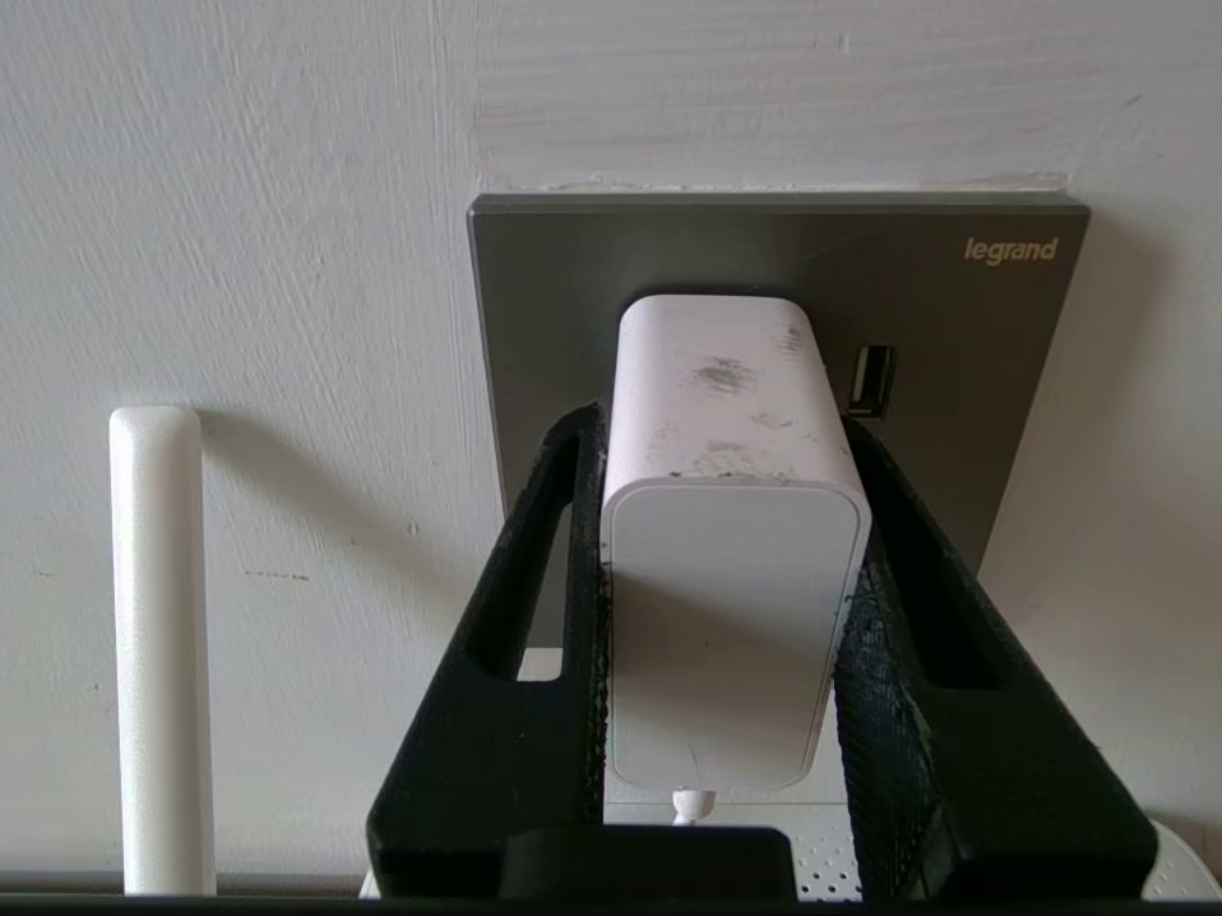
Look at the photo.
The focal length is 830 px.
I'm curious how wide the white adapter at pixel (732, 549) is.
Answer:
1.2 in
Could you check which is nearer to the camera, the dark grey wall socket at pixel (968, 331) or the white adapter at pixel (732, 549)?
Answer:
The white adapter
Give the true size of the white adapter at pixel (732, 549) along its longest axis.
Answer:
2.9 in
